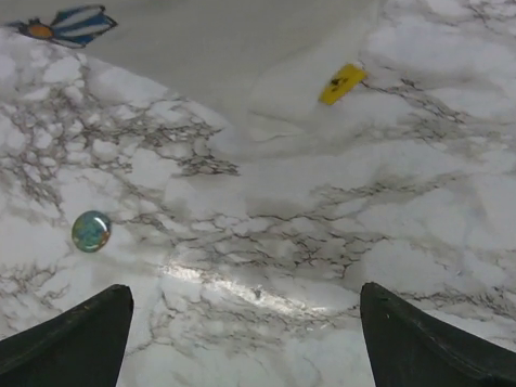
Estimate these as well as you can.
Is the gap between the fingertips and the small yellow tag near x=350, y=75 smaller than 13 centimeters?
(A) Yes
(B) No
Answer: (B) No
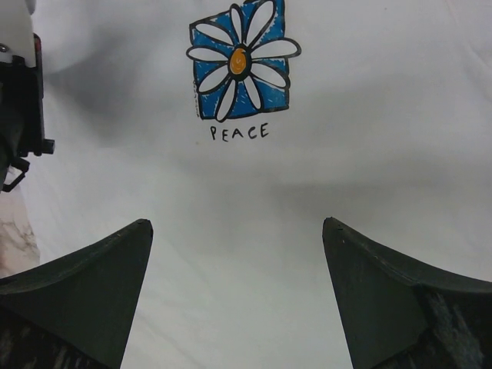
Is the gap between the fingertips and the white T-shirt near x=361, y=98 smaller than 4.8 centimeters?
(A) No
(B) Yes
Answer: (A) No
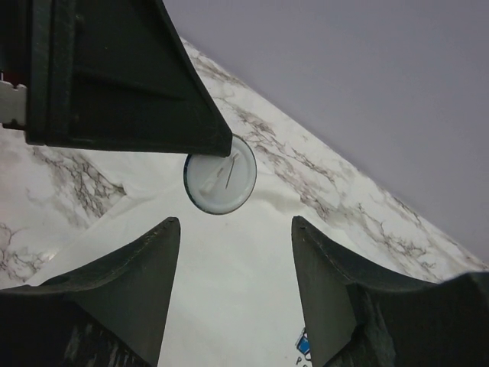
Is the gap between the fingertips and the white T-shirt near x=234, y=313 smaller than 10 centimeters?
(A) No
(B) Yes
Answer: (A) No
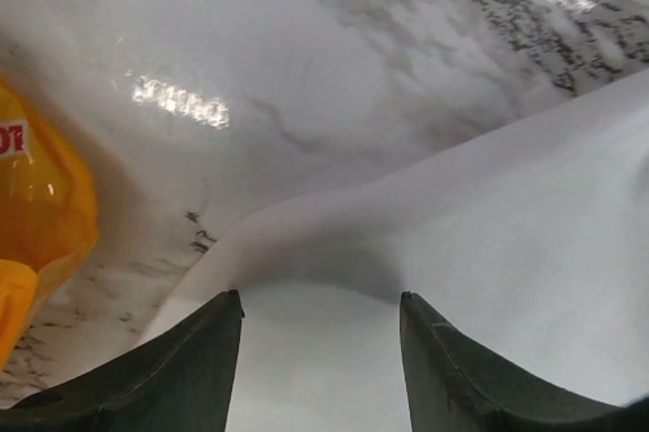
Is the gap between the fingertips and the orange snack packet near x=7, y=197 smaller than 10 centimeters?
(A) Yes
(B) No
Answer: (A) Yes
